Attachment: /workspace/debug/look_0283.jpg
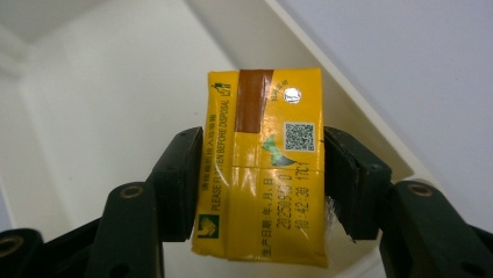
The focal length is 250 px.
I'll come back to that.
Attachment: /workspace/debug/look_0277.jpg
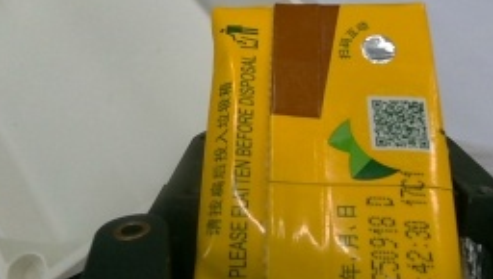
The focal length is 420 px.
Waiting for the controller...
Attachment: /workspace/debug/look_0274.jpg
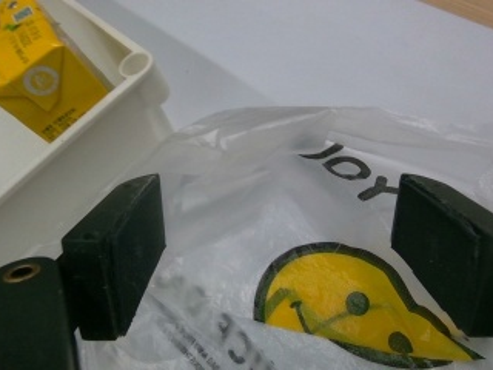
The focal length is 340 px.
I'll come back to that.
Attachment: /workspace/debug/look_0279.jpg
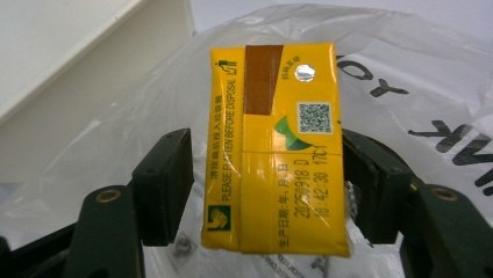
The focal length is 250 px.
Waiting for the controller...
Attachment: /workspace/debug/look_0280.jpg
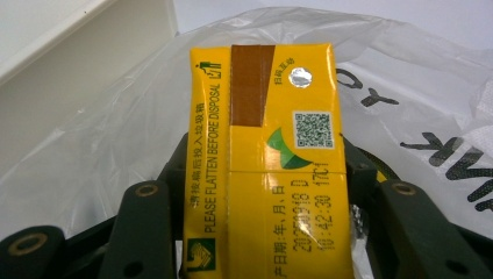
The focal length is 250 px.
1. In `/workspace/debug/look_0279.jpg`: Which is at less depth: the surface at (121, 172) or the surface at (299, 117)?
Closer: the surface at (299, 117)
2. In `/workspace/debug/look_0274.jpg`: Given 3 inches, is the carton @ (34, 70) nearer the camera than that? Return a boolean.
false
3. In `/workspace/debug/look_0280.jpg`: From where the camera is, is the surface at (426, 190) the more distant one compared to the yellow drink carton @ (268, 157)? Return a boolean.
true
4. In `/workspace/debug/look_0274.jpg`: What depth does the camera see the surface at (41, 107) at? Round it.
About 6 inches from the camera.
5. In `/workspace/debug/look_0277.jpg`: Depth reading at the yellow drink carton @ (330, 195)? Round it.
3 inches, roughly.
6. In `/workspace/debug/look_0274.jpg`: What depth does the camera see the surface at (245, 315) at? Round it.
I'd estimate 7 inches.
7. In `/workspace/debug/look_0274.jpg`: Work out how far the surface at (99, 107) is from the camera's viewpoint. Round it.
The camera is 7 inches from the surface at (99, 107).
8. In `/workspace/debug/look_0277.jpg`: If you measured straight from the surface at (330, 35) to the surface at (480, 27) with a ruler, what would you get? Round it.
roughly 11 inches
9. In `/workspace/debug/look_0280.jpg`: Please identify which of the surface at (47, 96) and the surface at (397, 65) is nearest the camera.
It looks like the surface at (47, 96) is nearer.
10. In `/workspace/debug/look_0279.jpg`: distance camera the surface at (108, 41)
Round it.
About 5 inches from the camera.
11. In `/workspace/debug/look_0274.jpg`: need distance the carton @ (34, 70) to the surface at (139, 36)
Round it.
That's roughly 7 inches.
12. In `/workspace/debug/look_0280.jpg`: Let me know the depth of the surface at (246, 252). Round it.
Its depth is about 2 inches.
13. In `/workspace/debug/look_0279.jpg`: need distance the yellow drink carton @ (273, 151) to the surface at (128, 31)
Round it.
Looks like 4 inches.
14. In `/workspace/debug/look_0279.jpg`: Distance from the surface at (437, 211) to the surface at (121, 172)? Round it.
~6 inches
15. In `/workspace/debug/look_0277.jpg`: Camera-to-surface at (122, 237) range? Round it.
About 3 inches from the camera.
